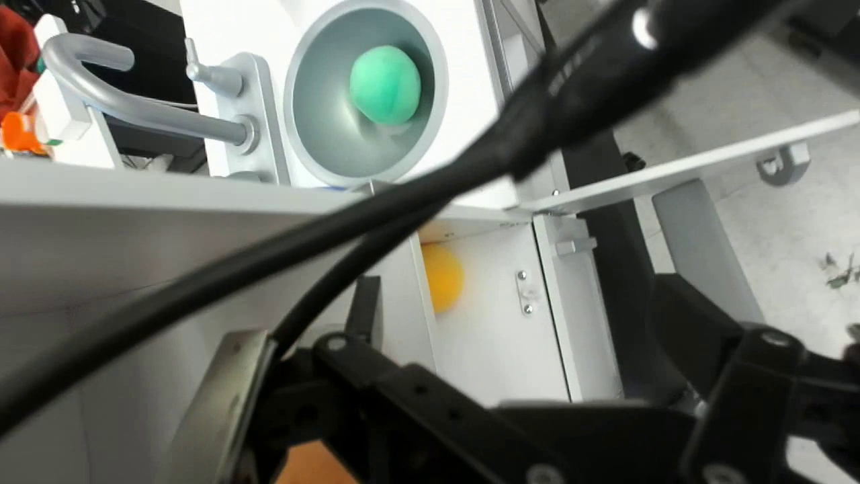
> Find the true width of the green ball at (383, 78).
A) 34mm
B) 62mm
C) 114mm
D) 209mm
B)
